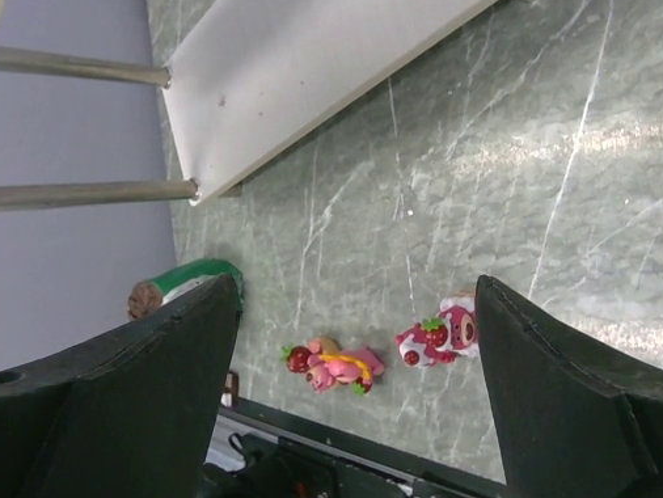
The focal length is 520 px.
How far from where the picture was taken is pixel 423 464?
0.544m

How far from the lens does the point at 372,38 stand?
0.429 m

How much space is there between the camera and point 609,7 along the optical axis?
0.346 metres

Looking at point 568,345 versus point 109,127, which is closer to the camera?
point 568,345

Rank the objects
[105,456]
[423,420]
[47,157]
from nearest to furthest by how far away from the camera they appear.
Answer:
[105,456] < [423,420] < [47,157]

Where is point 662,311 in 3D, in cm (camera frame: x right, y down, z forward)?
(23.6, 4.5, 35.0)

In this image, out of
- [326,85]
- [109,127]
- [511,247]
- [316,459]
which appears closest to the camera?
[511,247]

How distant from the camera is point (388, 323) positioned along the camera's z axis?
0.549 meters

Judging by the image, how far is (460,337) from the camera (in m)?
0.426

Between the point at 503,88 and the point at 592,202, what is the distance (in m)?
0.120

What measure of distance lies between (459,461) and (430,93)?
0.357 metres

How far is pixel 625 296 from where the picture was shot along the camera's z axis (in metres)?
0.367

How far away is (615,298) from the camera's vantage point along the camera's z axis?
1.223ft

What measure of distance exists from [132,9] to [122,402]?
953 millimetres

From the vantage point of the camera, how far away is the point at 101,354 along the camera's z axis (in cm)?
9.3

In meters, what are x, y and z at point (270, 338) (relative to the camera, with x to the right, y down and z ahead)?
(-0.082, 0.121, 0.715)

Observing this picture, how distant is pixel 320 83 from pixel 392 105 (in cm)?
7.6

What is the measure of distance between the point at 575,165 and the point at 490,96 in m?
0.096

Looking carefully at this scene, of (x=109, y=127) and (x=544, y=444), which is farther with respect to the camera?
(x=109, y=127)

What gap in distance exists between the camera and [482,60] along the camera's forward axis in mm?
426

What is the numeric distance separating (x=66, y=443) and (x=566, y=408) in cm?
7.0

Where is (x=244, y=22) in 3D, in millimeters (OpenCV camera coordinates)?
(-95, -246, 557)

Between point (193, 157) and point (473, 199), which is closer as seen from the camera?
point (473, 199)
